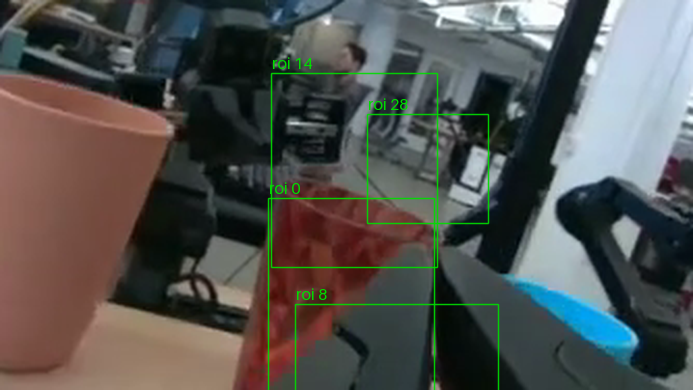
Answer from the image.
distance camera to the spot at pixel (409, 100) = 509.1 cm
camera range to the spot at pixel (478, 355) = 7.7 cm
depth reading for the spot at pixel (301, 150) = 56.1 cm
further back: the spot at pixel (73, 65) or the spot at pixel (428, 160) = The spot at pixel (428, 160)
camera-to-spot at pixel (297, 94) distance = 56.4 cm
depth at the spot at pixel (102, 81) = 116.1 cm
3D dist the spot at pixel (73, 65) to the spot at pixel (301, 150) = 80.1 cm
